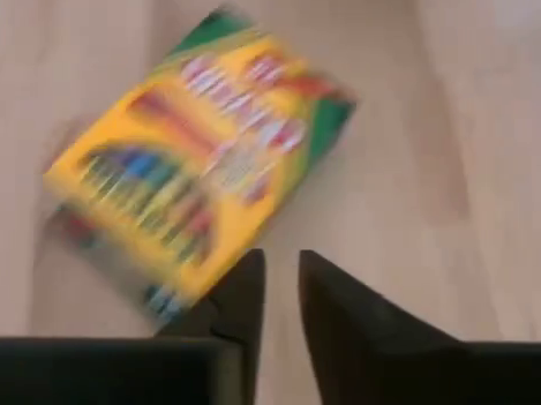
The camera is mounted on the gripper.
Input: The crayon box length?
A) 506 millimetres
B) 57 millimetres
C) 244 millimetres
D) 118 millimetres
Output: D
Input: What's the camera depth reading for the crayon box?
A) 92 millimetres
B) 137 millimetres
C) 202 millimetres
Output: B
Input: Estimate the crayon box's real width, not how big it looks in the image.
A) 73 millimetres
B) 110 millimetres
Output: A
